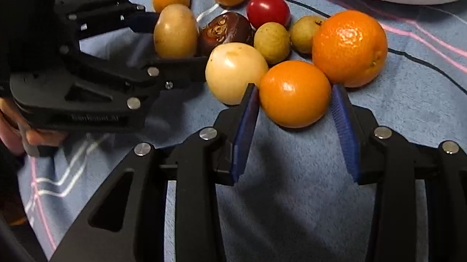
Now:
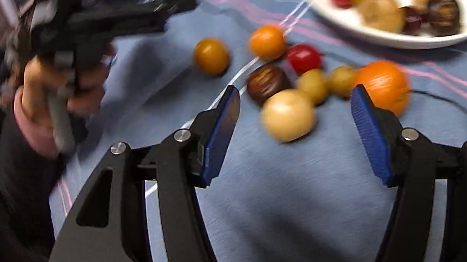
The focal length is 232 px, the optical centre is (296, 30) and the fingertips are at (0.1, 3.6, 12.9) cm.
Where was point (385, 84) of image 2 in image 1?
[356, 41]
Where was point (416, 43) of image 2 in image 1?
out of view
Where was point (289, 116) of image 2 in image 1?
[235, 74]
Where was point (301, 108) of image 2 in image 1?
[251, 66]
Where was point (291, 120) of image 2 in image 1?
[237, 78]
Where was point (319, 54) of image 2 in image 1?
[285, 4]
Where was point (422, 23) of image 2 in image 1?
out of view
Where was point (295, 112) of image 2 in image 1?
[243, 70]
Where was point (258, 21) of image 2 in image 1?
out of view
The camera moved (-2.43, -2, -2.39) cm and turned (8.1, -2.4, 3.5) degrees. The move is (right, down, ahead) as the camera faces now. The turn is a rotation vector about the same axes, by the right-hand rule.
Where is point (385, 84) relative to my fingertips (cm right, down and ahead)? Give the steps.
Same point in image 1: (356, 41)
Lens distortion: too large to triangulate
Estimated depth ≈ 14.3 cm
Right of the camera ≈ 5.9 cm
Down from the camera ≈ 3.5 cm
Offset = (right, down, depth) − fingertips = (5.9, 3.5, 14.3) − (0.1, 3.6, 12.9) = (5.8, -0.1, 1.4) cm
Is that point where the fingertips would close? no
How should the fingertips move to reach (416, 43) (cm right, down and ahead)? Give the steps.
Same point in image 1: out of view, so can't triangulate
Estimated depth ≈ 17.5 cm
Right of the camera ≈ 10.0 cm
Down from the camera ≈ 1.1 cm
Offset = (right, down, depth) − fingertips = (10.0, 1.1, 17.5) − (0.1, 3.6, 12.9) = (9.9, -2.5, 4.6) cm
Is that point where the fingertips would close? no
